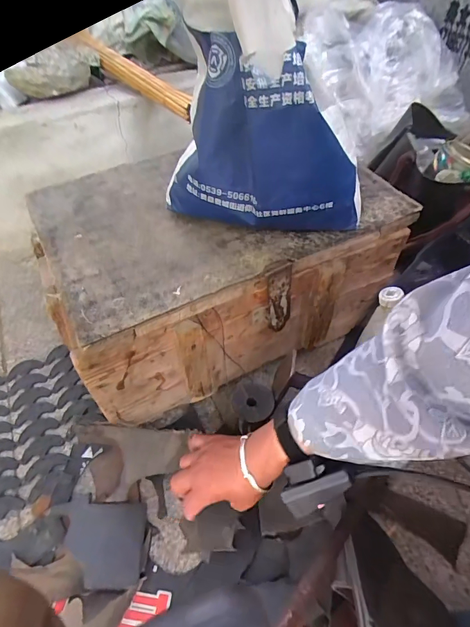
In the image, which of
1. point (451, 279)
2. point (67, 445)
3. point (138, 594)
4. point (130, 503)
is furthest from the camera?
point (67, 445)

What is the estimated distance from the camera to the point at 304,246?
0.482 metres

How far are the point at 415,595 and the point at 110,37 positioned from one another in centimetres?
112.2

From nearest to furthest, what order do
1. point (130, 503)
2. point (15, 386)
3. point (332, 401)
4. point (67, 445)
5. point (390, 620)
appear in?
point (332, 401)
point (390, 620)
point (130, 503)
point (67, 445)
point (15, 386)

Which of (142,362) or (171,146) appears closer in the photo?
(142,362)

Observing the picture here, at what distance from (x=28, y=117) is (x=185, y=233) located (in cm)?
47.7

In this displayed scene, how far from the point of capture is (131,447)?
50.6 centimetres

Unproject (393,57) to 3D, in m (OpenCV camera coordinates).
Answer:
(0.291, -0.469, 0.698)

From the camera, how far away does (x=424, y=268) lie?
24.23 inches

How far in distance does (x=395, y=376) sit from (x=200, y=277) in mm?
261

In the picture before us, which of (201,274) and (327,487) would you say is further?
(201,274)

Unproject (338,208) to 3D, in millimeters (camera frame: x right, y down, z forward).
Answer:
(125, -127, 462)

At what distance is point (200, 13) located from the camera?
14.08 inches

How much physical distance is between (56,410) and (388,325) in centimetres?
51.7

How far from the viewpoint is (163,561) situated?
451 mm

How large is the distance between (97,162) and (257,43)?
1.870 feet

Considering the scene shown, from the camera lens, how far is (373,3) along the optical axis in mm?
706

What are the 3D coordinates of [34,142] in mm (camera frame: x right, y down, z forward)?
(-390, -333, 744)

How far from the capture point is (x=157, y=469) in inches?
19.47

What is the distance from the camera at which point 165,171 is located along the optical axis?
23.46 inches

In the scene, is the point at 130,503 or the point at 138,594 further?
the point at 130,503

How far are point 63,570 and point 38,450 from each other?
166mm

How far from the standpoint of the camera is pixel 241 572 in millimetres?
428
